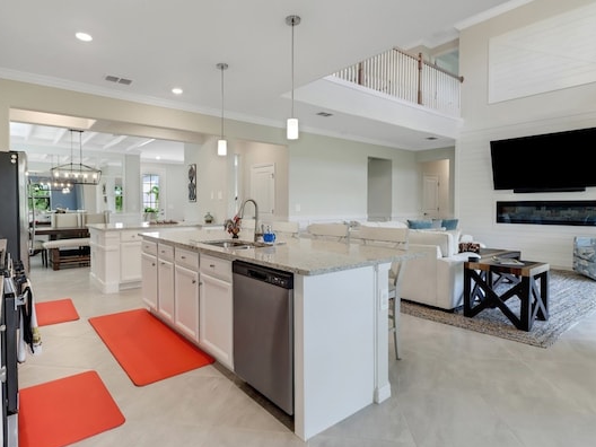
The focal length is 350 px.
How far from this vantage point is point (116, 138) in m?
8.29

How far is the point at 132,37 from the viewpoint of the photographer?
10.1ft

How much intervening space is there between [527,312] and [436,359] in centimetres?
126

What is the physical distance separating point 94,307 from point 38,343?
2.51 meters

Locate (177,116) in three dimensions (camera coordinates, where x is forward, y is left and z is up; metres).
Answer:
(4.95, 1.72, 1.52)

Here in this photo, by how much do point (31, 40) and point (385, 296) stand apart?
12.1ft

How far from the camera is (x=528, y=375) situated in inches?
106

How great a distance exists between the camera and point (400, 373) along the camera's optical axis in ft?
8.69

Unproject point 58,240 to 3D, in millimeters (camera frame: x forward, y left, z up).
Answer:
(6565, 4661, -339)

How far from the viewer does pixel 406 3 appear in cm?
276

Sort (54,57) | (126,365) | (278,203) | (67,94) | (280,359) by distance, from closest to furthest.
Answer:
(280,359) → (126,365) → (54,57) → (67,94) → (278,203)

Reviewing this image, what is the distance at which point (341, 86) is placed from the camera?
5203 millimetres

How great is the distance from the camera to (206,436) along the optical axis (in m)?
1.88

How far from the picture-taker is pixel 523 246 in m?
7.35

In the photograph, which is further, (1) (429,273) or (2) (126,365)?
(1) (429,273)

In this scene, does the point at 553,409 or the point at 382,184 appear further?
the point at 382,184

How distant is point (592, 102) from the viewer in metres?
6.55

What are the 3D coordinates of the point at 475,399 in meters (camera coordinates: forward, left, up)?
(2.34, -1.12, -1.11)

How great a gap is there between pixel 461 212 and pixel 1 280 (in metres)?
8.32

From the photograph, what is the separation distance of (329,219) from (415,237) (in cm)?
301

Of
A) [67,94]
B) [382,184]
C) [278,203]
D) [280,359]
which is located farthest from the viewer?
[382,184]

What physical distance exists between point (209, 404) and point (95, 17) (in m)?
3.03

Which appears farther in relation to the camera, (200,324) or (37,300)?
(37,300)
